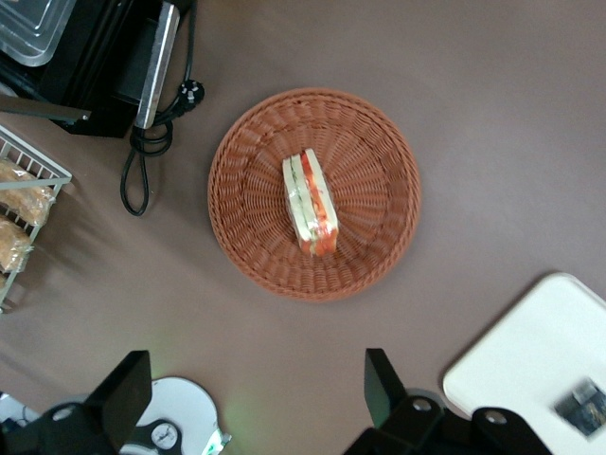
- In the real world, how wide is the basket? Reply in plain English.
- Approximately 293mm.
